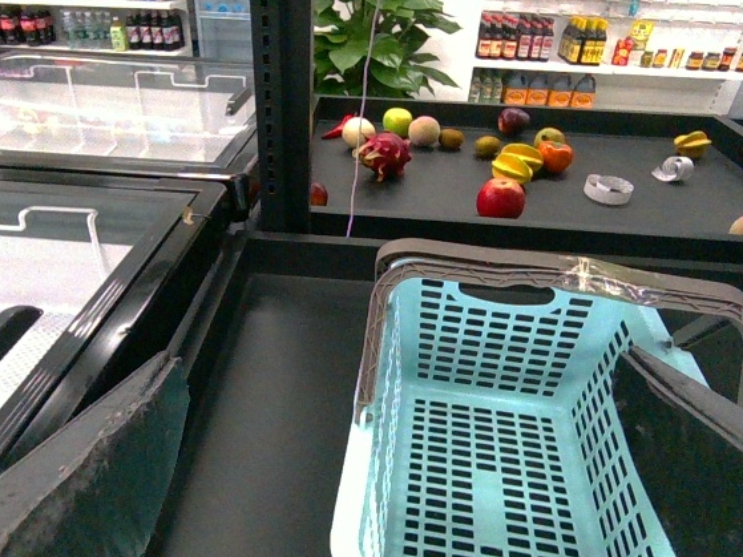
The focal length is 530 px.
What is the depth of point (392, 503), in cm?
56.4
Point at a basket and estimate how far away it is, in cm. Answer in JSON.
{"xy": [489, 464], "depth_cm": 60.8}
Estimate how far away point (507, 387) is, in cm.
68.7
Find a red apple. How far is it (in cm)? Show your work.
Pixel: (500, 198)
Edges: (477, 198), (524, 198)
Apparent size = 524 − 477 = 47 px
Actual size ≈ 9.4 cm
Distance = focal length × actual size ÷ apparent size = 530 × 9.4 ÷ 47 = 106.0 cm
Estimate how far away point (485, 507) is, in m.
0.564
